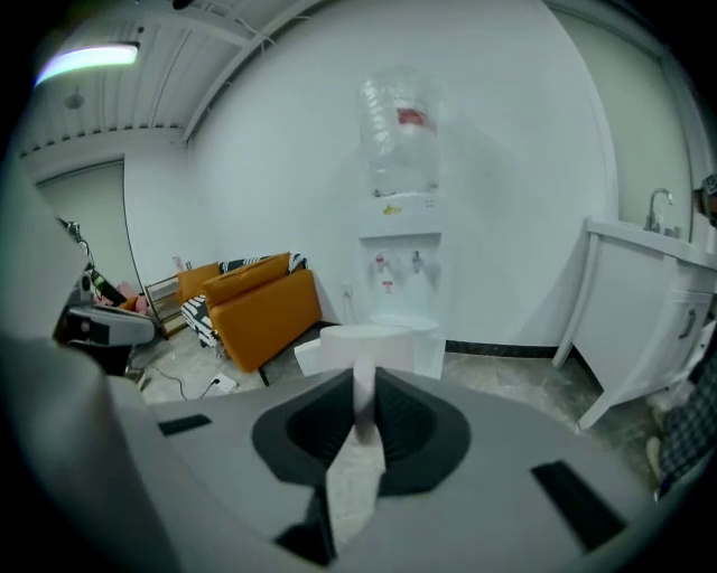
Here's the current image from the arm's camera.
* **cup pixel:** column 370, row 341
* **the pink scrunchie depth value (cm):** not in this picture
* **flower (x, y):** not visible
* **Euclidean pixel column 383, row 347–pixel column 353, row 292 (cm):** 95.8
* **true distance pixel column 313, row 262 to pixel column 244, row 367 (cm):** 76.9
